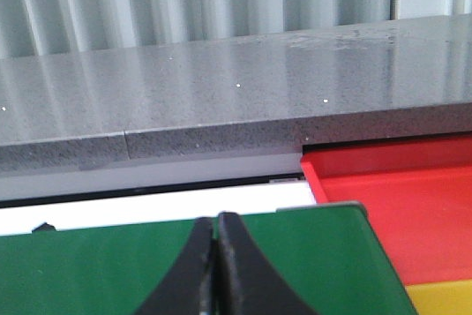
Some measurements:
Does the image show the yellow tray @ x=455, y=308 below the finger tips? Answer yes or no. Yes
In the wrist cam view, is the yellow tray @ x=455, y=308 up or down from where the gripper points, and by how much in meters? down by 0.177
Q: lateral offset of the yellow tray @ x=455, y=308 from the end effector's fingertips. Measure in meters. right by 0.185
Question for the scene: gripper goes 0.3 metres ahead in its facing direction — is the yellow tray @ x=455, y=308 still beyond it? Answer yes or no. No
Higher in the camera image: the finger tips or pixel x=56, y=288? The finger tips
